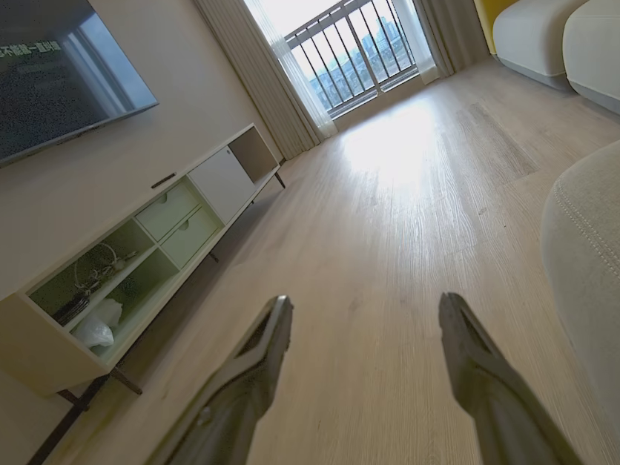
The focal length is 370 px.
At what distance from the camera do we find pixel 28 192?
1.60 m

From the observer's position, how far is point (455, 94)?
2435 millimetres

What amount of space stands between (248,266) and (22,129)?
3.381 feet

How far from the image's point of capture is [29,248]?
1.53m

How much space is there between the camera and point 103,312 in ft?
4.64

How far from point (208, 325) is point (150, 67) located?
183.7cm

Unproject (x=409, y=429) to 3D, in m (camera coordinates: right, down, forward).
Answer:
(0.180, 0.358, 0.639)

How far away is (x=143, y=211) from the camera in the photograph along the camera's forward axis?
1.59 m

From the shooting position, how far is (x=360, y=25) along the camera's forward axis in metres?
3.23

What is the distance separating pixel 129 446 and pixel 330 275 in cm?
78.1

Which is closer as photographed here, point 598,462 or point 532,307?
point 598,462

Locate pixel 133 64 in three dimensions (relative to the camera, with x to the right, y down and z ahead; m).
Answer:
(-1.036, -0.996, 2.370)

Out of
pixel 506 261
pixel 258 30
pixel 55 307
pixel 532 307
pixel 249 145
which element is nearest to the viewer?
pixel 532 307

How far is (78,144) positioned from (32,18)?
58.3 centimetres

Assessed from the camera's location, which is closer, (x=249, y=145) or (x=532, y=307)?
(x=532, y=307)

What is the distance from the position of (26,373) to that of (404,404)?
129.2 cm

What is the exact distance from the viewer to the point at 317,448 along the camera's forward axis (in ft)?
2.39

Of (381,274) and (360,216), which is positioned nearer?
(381,274)

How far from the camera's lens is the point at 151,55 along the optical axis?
2562mm

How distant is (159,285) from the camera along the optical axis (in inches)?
64.47

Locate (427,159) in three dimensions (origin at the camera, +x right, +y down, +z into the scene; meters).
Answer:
(0.557, -0.344, 1.703)

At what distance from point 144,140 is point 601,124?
7.219ft

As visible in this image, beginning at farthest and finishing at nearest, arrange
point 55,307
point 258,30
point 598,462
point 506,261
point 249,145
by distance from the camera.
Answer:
point 258,30, point 249,145, point 55,307, point 506,261, point 598,462
